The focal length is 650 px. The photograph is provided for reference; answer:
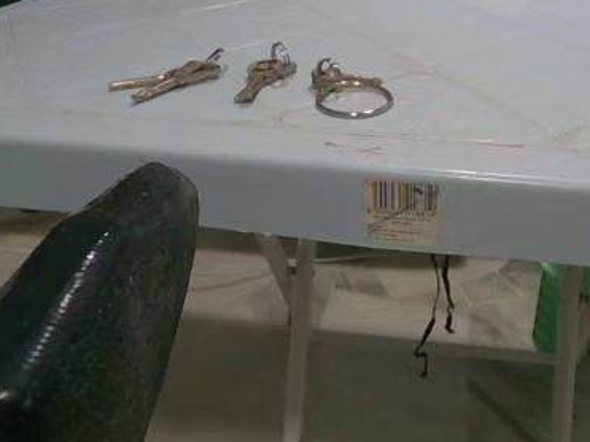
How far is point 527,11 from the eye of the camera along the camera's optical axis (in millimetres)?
440

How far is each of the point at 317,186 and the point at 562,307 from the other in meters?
0.527

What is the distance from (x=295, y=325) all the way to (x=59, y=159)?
513 millimetres

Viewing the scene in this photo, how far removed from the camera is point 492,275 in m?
1.249

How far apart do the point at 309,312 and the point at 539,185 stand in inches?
21.88

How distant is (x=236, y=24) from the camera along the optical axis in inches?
17.79

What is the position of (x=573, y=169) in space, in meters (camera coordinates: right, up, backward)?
(0.110, 0.020, -0.247)

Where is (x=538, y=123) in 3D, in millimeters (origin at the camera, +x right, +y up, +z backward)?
(111, 44, -282)

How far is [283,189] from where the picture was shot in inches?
10.97

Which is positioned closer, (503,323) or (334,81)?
(334,81)

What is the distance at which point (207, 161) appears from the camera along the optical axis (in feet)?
0.926

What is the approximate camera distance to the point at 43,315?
0.208 feet

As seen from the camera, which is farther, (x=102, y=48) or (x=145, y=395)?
(x=102, y=48)

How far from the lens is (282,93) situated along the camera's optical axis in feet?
1.072

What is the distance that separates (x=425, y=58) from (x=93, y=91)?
0.609 feet

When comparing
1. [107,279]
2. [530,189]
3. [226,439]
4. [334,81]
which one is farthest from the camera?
[226,439]

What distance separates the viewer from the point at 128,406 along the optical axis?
0.245 feet

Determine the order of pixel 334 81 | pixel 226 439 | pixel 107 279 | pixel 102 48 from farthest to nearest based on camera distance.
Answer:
pixel 226 439 → pixel 102 48 → pixel 334 81 → pixel 107 279

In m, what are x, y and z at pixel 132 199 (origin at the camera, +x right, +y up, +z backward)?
(-0.021, 0.003, -0.086)

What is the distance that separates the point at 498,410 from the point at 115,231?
99.4 centimetres

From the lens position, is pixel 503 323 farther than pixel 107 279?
Yes

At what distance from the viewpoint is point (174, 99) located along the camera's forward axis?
0.332 m

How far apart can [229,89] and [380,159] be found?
0.111 meters
